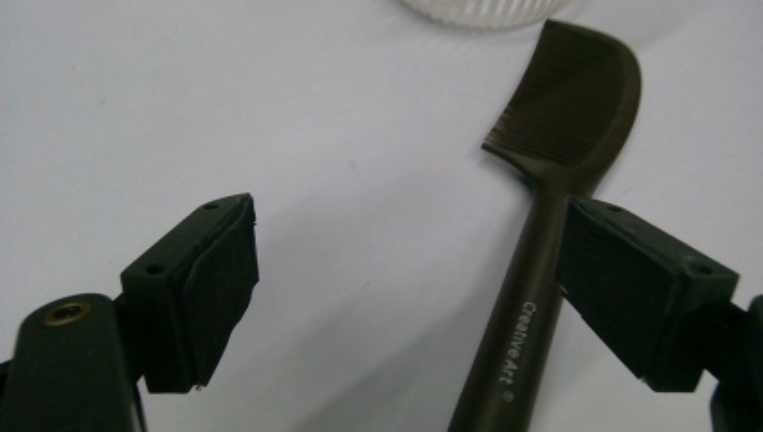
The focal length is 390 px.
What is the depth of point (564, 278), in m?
0.091
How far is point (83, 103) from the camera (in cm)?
16.8
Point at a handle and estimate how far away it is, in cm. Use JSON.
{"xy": [497, 400], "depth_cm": 10.3}
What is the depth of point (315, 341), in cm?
12.4
